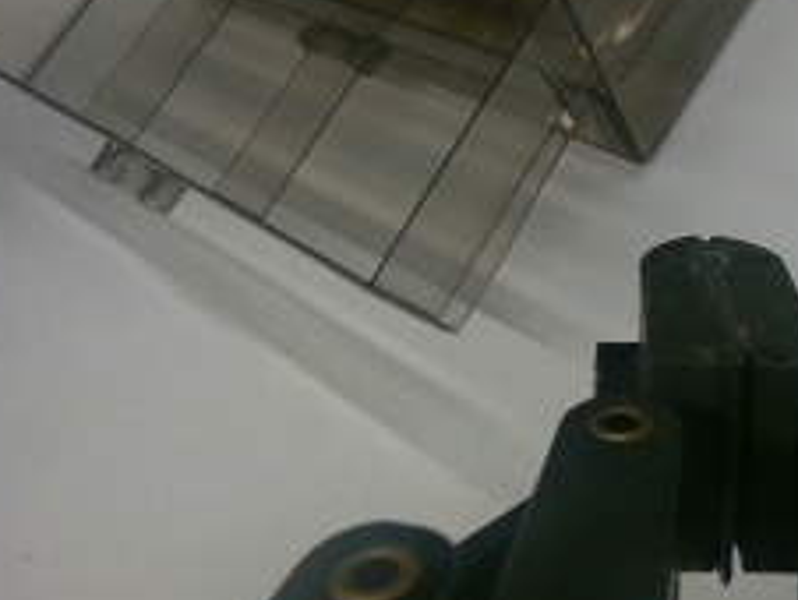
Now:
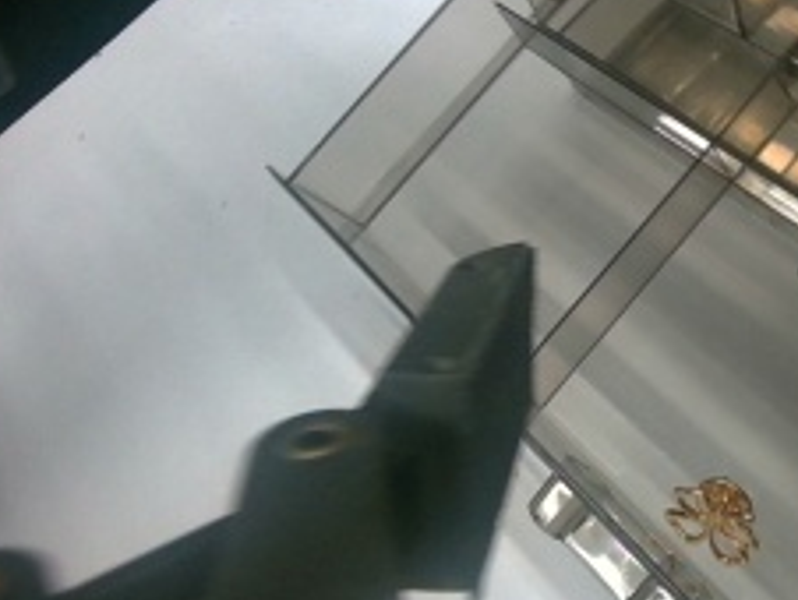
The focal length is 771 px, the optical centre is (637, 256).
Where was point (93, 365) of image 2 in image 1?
out of view
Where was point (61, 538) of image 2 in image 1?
out of view
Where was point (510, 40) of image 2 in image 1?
out of view
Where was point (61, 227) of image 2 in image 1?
out of view
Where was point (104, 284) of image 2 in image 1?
out of view
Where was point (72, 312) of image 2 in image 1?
out of view
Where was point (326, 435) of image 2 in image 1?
on the gripper
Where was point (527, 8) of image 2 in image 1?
out of view
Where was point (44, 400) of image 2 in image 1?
out of view
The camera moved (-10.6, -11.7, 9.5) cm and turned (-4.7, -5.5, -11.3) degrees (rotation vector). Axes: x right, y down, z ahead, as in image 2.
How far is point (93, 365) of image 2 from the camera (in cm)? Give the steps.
Match in image 1: out of view, so can't triangulate
Depth by eye: about 24.1 cm
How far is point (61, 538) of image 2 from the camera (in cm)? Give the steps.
Match in image 1: out of view, so can't triangulate
Depth by eye: about 21.7 cm
